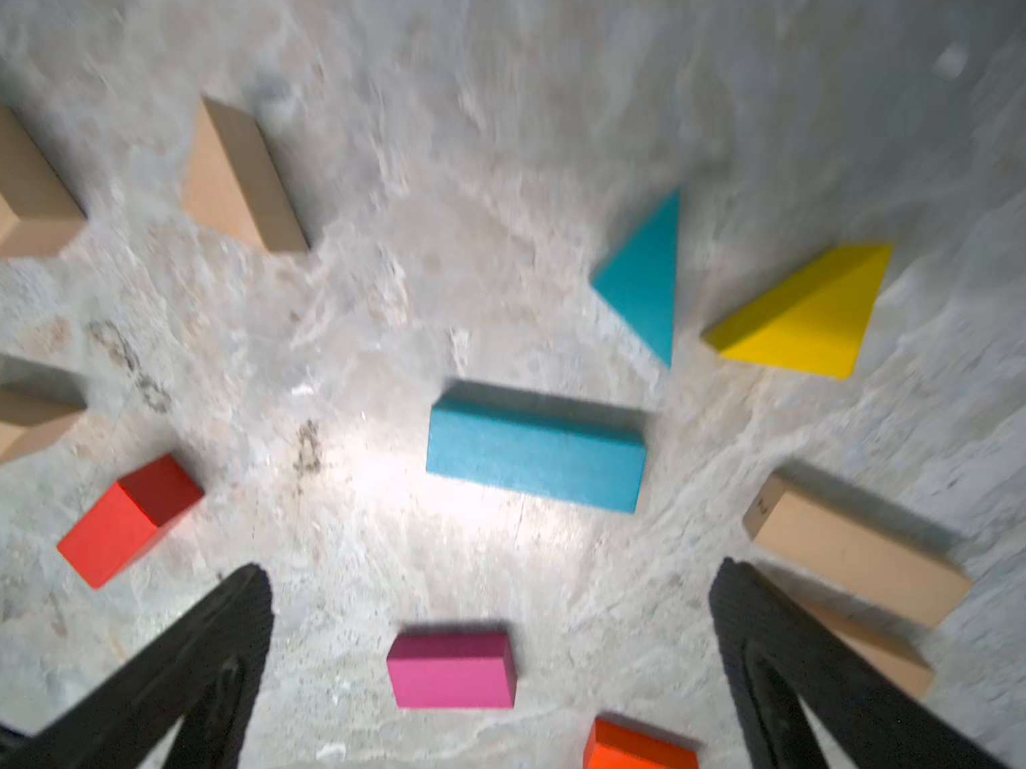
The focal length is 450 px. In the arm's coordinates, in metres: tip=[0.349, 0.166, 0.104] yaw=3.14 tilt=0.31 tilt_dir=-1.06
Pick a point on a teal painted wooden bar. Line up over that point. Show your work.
Teal painted wooden bar: at (513, 450)
Going straight down, the gripper lands at: (526, 448)
Offset right in the image ~ -0.005 m
Offset up in the image ~ -0.001 m
Image right, in the arm's axes = (cos(yaw), sin(yaw)) = (cos(3.14), sin(3.14)) = (-1.000, 0.002)
Image up, in the arm's axes = (-sin(yaw), cos(yaw)) = (-0.002, -1.000)
Move = offset right * image right + offset up * image up = -0.005 * (-1.000, 0.002) + (-0.001) * (-0.002, -1.000) = (0.005, 0.001) m
Target = tip + move = (0.349, 0.166) + (0.005, 0.001) = (0.354, 0.167) m
Length of the move = sqrt(0.005**2 + 0.001**2) = 0.005 m
Lined up before the move (within 0.02 m)? 0.005 < 0.02, so yes
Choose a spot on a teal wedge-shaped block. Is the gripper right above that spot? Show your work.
Teal wedge-shaped block: at (634, 282)
Going straight down, the gripper lands at: (526, 448)
Offset right in the image ~ 0.037 m
Offset up in the image ~ 0.064 m
Image right, in the arm's axes = (cos(yaw), sin(yaw)) = (cos(3.14), sin(3.14)) = (-1.000, 0.002)
Image up, in the arm's axes = (-sin(yaw), cos(yaw)) = (-0.002, -1.000)
Move = offset right * image right + offset up * image up = 0.037 * (-1.000, 0.002) + 0.064 * (-0.002, -1.000) = (-0.037, -0.064) m
Target = tip + move = (0.349, 0.166) + (-0.037, -0.064) = (0.312, 0.102) m
Length of the move = sqrt((-0.037)**2 + (-0.064)**2) = 0.074 m
Lined up (within 0.02 m)? 0.074 >= 0.02, so no
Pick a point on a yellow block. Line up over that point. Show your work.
Yellow block: at (800, 330)
Going straight down, the gripper lands at: (526, 448)
Offset right in the image ~ 0.091 m
Offset up in the image ~ 0.050 m
Image right, in the arm's axes = (cos(yaw), sin(yaw)) = (cos(3.14), sin(3.14)) = (-1.000, 0.002)
Image up, in the arm's axes = (-sin(yaw), cos(yaw)) = (-0.002, -1.000)
Move = offset right * image right + offset up * image up = 0.091 * (-1.000, 0.002) + 0.050 * (-0.002, -1.000) = (-0.091, -0.050) m
Target = tip + move = (0.349, 0.166) + (-0.091, -0.050) = (0.258, 0.116) m
Length of the move = sqrt((-0.091)**2 + (-0.050)**2) = 0.104 m
Lined up before the move (within 0.02 m)? 0.104 >= 0.02, so no
